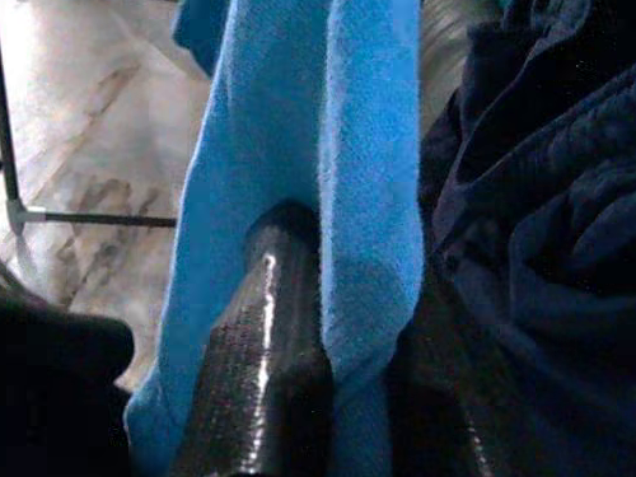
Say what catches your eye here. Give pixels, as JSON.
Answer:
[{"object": "blue towel", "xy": [317, 122]}]

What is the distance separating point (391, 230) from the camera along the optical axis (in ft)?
0.19

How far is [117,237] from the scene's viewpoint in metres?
0.81

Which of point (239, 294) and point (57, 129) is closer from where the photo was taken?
point (239, 294)

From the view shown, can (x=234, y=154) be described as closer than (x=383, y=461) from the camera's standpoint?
No

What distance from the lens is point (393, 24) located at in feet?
0.20

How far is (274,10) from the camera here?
7.6cm

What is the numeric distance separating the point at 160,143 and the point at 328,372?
0.92 meters

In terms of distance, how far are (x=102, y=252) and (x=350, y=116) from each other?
81.2cm

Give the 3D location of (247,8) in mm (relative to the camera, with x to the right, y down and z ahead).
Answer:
(-11, -36, 78)

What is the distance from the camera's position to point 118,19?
1051 millimetres

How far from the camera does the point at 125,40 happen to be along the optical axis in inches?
40.29

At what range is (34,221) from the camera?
2.582 ft

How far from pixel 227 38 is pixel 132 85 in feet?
3.22

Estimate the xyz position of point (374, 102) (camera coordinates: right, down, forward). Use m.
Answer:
(0.007, -0.016, 0.060)

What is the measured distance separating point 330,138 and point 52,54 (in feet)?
3.60

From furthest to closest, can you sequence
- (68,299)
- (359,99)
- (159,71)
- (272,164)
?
(159,71) → (68,299) → (272,164) → (359,99)

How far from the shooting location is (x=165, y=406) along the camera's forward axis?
131 millimetres
